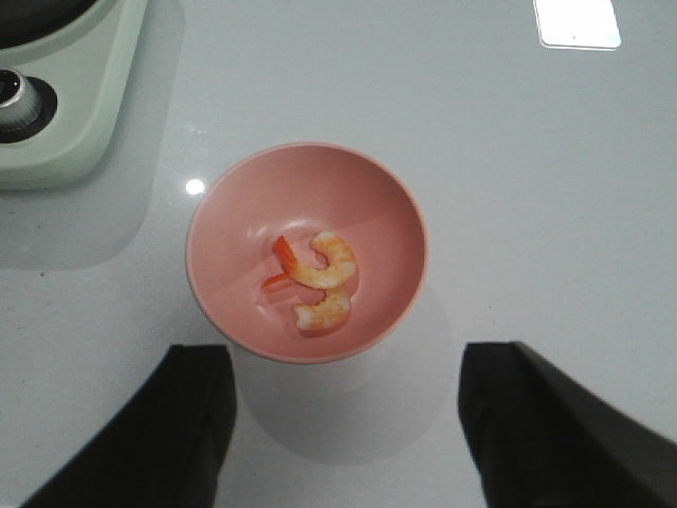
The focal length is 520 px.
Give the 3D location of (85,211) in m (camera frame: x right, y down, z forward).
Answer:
(-0.172, -0.021, 0.361)

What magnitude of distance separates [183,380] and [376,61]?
379 millimetres

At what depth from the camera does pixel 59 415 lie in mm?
304

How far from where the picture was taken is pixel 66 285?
1.111 ft

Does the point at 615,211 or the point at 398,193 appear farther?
the point at 615,211

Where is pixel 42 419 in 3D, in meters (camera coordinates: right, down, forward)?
(-0.169, 0.103, 0.303)

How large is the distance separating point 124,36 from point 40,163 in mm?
109

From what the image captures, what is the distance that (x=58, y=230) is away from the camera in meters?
0.355

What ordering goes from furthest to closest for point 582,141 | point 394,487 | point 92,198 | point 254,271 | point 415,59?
point 415,59 → point 582,141 → point 92,198 → point 254,271 → point 394,487

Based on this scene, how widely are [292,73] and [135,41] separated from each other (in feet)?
0.386

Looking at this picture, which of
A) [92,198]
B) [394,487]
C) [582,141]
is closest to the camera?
[394,487]

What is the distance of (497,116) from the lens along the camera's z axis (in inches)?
15.91

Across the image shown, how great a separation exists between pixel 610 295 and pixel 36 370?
1.190 feet

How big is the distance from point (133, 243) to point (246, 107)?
0.135 m

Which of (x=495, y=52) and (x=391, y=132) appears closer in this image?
(x=391, y=132)

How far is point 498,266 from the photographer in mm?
350

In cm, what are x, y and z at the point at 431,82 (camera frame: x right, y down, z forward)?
(7.6, -12.8, 41.8)

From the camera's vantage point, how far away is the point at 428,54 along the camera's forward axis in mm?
431

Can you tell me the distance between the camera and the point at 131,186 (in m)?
0.370

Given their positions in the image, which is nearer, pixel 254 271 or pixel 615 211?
pixel 254 271

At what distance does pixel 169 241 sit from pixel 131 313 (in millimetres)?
53

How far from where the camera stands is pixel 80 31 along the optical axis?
350mm

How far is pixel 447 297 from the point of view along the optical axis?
0.340 metres
